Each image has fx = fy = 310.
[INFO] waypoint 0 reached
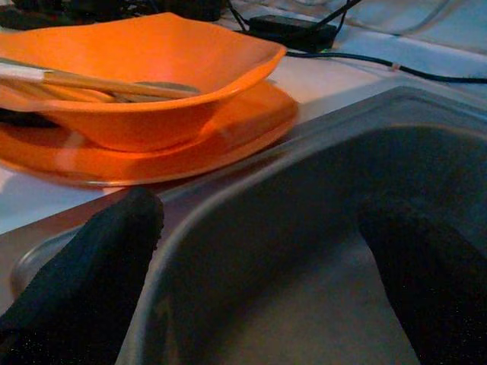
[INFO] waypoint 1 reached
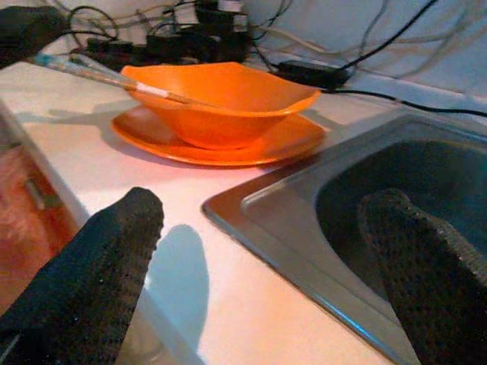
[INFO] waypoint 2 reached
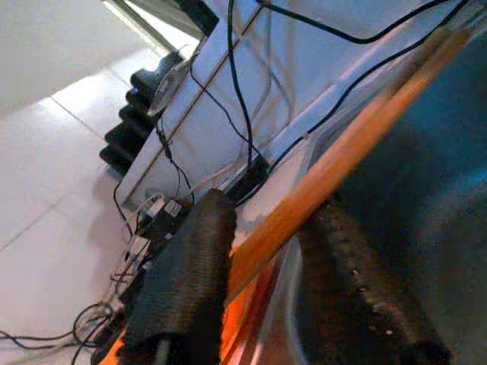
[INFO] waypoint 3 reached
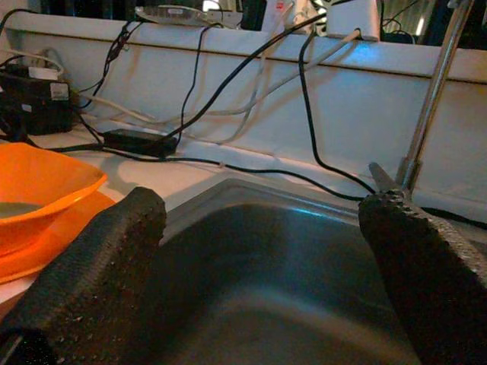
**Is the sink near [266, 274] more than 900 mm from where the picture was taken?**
no

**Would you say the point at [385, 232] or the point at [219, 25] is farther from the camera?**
I'd go with the point at [219, 25].

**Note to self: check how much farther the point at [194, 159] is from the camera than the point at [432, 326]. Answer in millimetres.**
485 mm behind.

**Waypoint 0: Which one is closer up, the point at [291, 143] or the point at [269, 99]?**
The point at [291, 143] is in front.

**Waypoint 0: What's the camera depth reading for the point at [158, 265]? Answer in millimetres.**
Maybe 141 mm.

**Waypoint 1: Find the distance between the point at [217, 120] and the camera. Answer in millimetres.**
Around 250 mm.

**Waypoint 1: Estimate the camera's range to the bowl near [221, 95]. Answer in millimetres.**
Close to 384 mm.

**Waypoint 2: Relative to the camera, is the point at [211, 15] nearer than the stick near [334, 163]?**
no

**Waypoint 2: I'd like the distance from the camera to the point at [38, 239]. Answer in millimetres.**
Around 765 mm.

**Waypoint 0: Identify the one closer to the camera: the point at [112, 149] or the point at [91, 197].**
The point at [91, 197], I think.

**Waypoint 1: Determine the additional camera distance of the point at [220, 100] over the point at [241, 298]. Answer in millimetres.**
My estimate is 211 mm.

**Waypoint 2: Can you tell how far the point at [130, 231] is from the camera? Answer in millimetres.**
Around 889 mm.

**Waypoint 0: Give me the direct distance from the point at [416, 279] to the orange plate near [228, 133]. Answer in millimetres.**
About 185 mm apart.

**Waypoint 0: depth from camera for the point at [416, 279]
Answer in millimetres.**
That's 73 mm.

